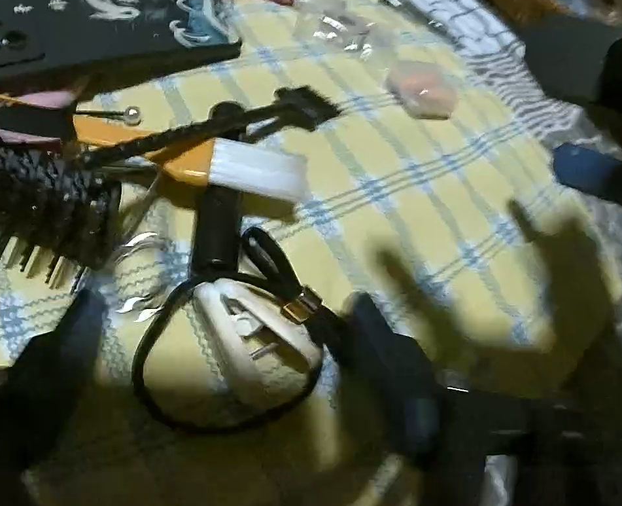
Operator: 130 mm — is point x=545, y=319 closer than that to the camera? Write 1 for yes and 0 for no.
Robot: 0
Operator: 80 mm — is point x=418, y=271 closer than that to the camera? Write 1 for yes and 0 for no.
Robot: 0
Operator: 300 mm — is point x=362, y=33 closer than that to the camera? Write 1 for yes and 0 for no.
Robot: 1
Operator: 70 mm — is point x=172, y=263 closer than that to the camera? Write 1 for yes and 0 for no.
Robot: 0
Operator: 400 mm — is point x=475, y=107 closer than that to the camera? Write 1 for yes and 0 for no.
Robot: 1
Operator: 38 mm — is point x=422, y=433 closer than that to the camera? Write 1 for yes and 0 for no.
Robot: 0
